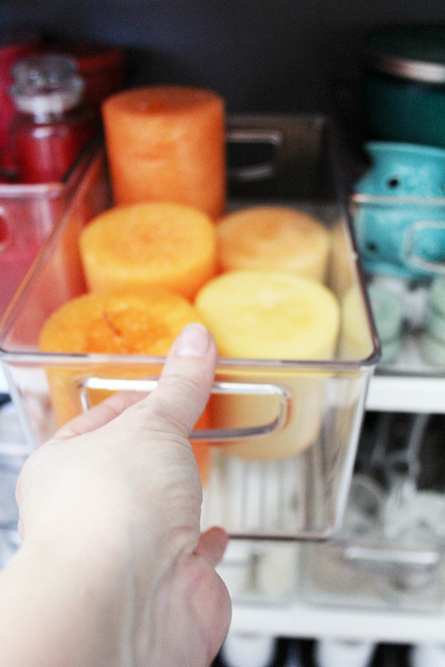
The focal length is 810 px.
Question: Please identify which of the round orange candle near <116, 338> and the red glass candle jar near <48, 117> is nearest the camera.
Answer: the round orange candle

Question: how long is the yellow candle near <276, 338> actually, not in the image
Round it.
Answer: 10 centimetres

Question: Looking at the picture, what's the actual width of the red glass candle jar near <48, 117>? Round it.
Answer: 5 centimetres

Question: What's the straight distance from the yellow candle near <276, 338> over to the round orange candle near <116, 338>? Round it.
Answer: 8 centimetres

